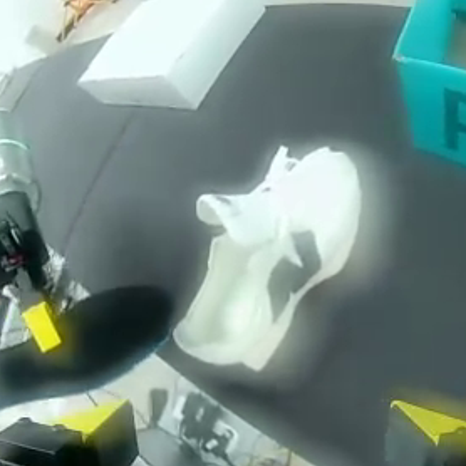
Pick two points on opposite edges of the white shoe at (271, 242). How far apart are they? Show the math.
True span ≈ 24.8 cm
Edge pixels: (249, 366), (288, 155)
Span in pixels = √((288 − 249)² + (366 − 155)²) = 215 px
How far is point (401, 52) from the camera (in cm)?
27.2
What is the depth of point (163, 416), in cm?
125.3
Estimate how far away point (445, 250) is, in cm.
36.4
